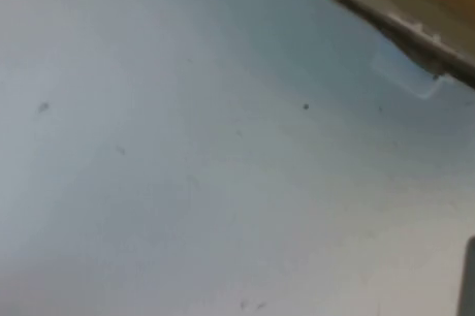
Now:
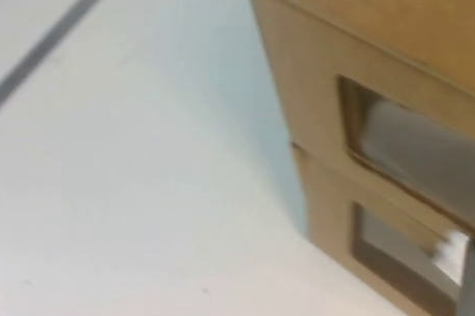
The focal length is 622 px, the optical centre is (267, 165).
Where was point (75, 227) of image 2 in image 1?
out of view
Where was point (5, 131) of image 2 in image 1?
out of view
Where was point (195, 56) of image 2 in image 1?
out of view
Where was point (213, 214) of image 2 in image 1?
out of view
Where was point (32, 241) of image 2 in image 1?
out of view
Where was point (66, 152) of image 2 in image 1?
out of view
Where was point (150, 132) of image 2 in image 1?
out of view
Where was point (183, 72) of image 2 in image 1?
out of view
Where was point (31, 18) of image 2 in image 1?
out of view
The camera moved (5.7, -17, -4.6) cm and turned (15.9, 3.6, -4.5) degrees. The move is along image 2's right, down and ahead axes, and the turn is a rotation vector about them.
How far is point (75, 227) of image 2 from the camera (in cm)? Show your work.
In image 1: out of view, so can't triangulate
Estimated depth ≈ 59.7 cm
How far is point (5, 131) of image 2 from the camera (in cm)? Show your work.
In image 1: out of view, so can't triangulate
Estimated depth ≈ 68.9 cm
